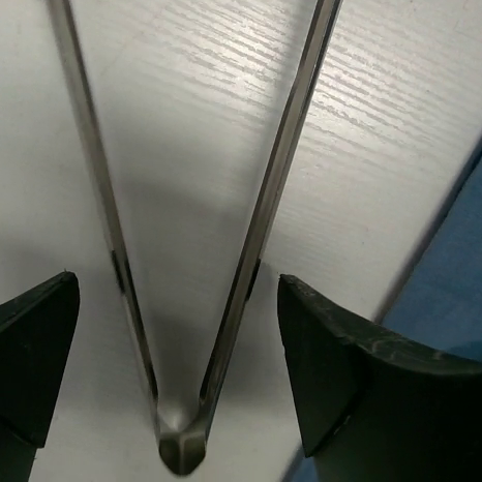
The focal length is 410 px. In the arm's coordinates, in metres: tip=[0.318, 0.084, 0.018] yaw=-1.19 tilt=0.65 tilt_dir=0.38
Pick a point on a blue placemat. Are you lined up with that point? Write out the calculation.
Blue placemat: at (475, 260)
Spot straight below the gripper: (177, 273)
Offset right in the image ≈ 0.115 m
Offset up in the image ≈ 0.007 m
Image right, in the arm's axes = (cos(yaw), sin(yaw)) = (cos(-1.19), sin(-1.19)) = (0.372, -0.928)
Image up, in the arm's axes = (-sin(yaw), cos(yaw)) = (0.928, 0.372)
Move = offset right × image right + offset up × image up = 0.115 × (0.372, -0.928) + 0.007 × (0.928, 0.372) = (0.049, -0.104) m
Target = tip + move = (0.318, 0.084) + (0.049, -0.104) = (0.367, -0.020) m
Length of the move = √(0.049² + (-0.104)²) = 0.115 m
Lined up (within 0.02 m)? 0.115 ≥ 0.02, so no
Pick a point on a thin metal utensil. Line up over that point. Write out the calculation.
Thin metal utensil: at (181, 446)
Spot straight below the gripper: (177, 273)
Offset right in the image ≈ 0.002 m
Offset up in the image ≈ -0.085 m
Image right, in the arm's axes = (cos(yaw), sin(yaw)) = (cos(-1.19), sin(-1.19)) = (0.372, -0.928)
Image up, in the arm's axes = (-sin(yaw), cos(yaw)) = (0.928, 0.372)
Move = offset right × image right + offset up × image up = 0.002 × (0.372, -0.928) + (-0.085) × (0.928, 0.372) = (-0.078, -0.033) m
Target = tip + move = (0.318, 0.084) + (-0.078, -0.033) = (0.240, 0.051) m
Length of the move = √((-0.078)² + (-0.033)²) = 0.085 m
Lined up to begin with (within 0.02 m)? 0.085 ≥ 0.02, so no
